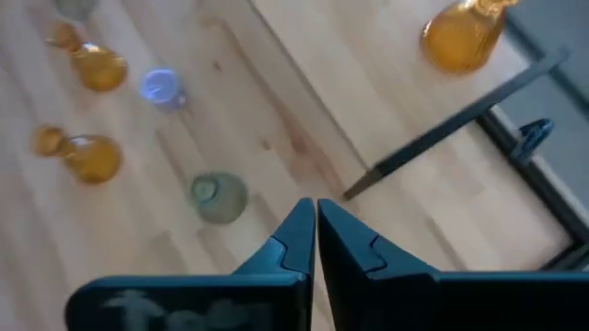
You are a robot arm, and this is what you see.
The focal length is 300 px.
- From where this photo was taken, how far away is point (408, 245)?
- 15.4 inches
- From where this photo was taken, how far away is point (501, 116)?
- 16.4 inches
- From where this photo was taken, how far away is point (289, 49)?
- 11.4 inches
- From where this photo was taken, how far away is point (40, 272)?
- 14.8 inches
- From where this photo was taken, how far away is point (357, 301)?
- 2.6 inches
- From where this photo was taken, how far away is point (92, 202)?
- 15.6 inches
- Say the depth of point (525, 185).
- 16.3 inches
